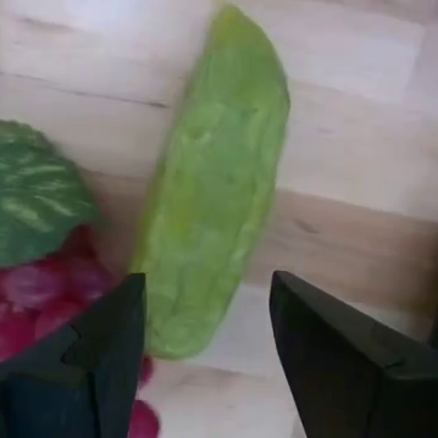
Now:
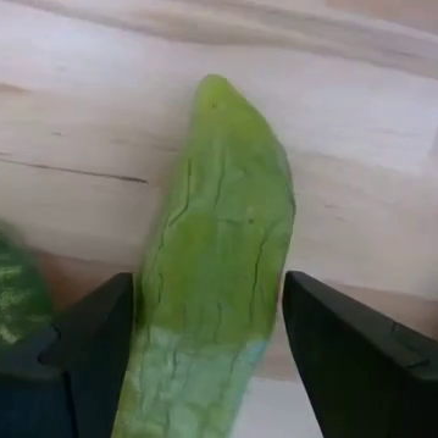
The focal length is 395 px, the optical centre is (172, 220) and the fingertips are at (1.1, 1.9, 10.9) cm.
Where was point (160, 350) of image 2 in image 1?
[176, 219]
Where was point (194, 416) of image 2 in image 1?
[205, 278]
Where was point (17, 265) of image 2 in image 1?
[62, 165]
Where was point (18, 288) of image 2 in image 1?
[64, 180]
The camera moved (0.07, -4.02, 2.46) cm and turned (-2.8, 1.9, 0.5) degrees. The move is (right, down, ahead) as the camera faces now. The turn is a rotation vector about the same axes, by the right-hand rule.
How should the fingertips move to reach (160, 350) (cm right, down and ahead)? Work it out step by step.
Same point in image 1: (176, 219)
Lens distortion: small
Corrected for the turn = (176, 219) rotated by (2.8, -1.9, -0.5) degrees = (163, 200)
Shift in y = 200 - 350 = -150 px
Pixels from centre = 200 - 220 = -20 px
Depth = (focal length * move down - pixels from centre * move ahead) / shift = (395 * (-4.02) - (-20) * 2.46) / (-150) = (-1587.9 - (-49.2)) / (-150) = -1538.7 / (-150) = 10.3 cm
Right of the camera = (x - centre x) * depth / focal length = (160 - 172) * 10.3 / 395 = -0.3 cm
Down from the camera = (y - centre y) * depth / focal length = (350 - 220) * 10.3 / 395 = 3.4 cm
Offset = (right, down, depth) - fingertips = (-0.3, 3.4, 10.3) - (1.1, 1.9, 10.9) = (-1.4, 1.5, -0.6) cm
Would closing now pinch that exact spot? maybe
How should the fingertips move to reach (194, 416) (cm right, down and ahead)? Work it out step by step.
Same point in image 1: (205, 278)
Lens distortion: small
Corrected for the turn = (205, 278) rotated by (2.8, -1.9, -0.5) degrees = (192, 258)
Shift in y = 258 - 416 = -158 px
Pixels from centre = 258 - 220 = 38 px
Depth = (focal length * move down - pixels from centre * move ahead) / shift = (395 * (-4.02) - 38 * 2.46) / (-158) = (-1587.9 - 93.48) / (-158) = -1681.38 / (-158) = 10.6 cm
Right of the camera = (x - centre x) * depth / focal length = (194 - 172) * 10.6 / 395 = 0.6 cm
Down from the camera = (y - centre y) * depth / focal length = (416 - 220) * 10.6 / 395 = 5.3 cm
Offset = (right, down, depth) - fingertips = (0.6, 5.3, 10.6) - (1.1, 1.9, 10.9) = (-0.5, 3.4, -0.3) cm
Would closing now pinch that exact spot? no
